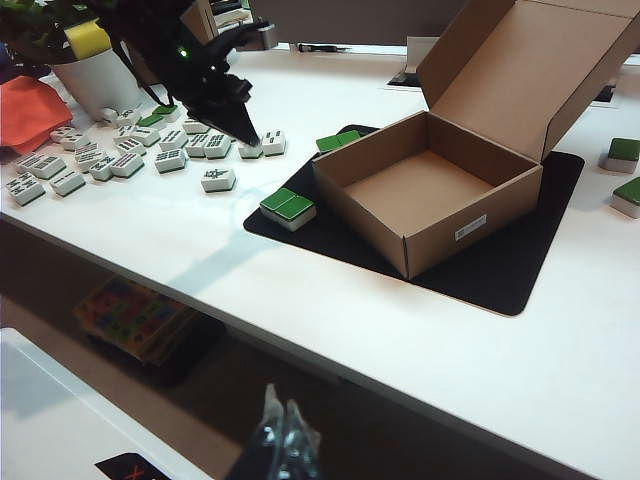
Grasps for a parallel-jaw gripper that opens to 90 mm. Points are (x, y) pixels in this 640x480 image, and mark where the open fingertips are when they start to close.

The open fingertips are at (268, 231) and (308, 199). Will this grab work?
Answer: No

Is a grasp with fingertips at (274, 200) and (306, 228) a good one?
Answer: Yes

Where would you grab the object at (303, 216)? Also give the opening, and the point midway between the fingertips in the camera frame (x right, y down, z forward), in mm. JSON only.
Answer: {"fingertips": [[250, 224], [301, 191]], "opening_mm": 88, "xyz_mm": [-67, -42, 622]}

